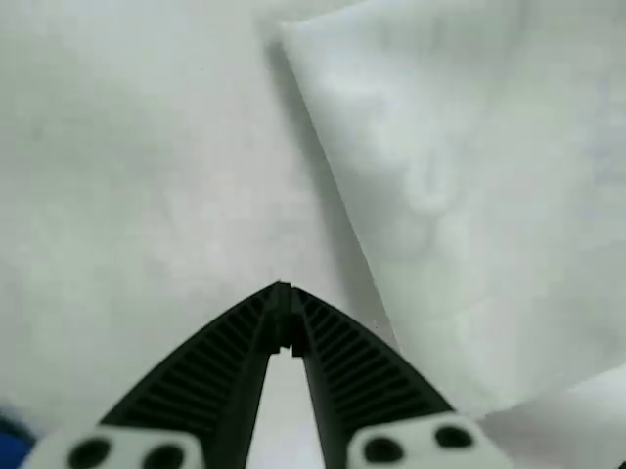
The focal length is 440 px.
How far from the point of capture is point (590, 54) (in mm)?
164

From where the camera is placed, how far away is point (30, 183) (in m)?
0.184

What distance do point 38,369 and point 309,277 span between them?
5.79 inches

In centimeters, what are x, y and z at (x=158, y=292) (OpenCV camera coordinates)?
(-7.2, 2.7, 20.6)

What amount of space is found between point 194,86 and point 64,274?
0.106m

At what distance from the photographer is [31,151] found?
0.179 m

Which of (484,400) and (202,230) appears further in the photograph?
(484,400)

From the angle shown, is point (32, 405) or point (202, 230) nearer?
point (202, 230)

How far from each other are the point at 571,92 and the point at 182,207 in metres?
0.162

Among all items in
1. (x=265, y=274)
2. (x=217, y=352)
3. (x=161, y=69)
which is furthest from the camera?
(x=265, y=274)

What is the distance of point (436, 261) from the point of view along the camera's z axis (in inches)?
7.85

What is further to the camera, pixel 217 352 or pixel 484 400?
pixel 484 400

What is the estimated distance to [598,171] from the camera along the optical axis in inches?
7.18

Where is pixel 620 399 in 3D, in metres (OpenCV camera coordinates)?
(0.158, 0.084, 0.226)

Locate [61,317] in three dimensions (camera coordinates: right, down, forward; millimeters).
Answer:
(-120, 39, 211)

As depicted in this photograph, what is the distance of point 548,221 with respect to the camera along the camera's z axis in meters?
0.191

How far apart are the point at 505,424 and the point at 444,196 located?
0.132 metres

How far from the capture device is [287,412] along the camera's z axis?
0.234 meters

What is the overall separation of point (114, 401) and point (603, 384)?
25.2 centimetres

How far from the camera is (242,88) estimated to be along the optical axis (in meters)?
0.170

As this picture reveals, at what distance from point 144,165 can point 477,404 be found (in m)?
0.198

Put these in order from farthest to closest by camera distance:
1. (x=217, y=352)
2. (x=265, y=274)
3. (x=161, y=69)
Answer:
(x=265, y=274) → (x=161, y=69) → (x=217, y=352)

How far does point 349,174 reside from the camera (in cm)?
18.4
